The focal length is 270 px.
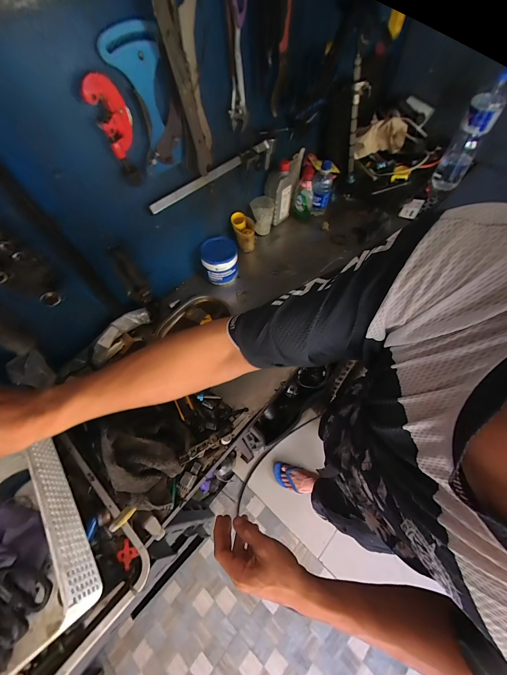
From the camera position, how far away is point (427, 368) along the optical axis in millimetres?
221

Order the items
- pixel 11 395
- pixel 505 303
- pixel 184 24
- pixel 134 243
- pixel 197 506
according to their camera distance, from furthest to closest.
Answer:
pixel 197 506 > pixel 134 243 > pixel 184 24 > pixel 11 395 > pixel 505 303

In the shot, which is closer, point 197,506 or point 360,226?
point 360,226

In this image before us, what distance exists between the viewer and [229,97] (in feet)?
1.85

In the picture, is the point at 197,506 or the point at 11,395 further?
the point at 197,506

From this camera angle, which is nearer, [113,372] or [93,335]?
[113,372]

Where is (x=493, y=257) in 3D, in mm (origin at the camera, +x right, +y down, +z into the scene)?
(164, -55, 182)

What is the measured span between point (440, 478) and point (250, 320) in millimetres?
221

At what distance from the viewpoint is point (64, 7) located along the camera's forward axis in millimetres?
328

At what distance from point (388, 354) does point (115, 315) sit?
62.6cm

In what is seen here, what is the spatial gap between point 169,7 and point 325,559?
163.1 centimetres

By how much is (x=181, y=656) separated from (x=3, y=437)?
1.32 metres

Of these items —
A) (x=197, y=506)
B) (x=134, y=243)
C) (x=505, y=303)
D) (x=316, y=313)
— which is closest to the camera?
(x=505, y=303)

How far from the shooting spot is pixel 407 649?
312 millimetres

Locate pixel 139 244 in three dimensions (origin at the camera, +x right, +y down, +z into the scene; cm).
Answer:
(-25.6, -21.0, 60.2)

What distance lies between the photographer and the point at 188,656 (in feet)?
3.36

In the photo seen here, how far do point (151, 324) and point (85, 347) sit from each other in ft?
0.53

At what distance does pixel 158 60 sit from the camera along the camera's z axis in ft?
1.39

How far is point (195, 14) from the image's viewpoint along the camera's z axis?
441 mm

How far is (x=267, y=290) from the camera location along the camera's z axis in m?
0.80

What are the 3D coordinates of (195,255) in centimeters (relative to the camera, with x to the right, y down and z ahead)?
(-16.8, -23.8, 78.0)

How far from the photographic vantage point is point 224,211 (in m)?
0.75

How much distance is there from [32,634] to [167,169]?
0.78 metres
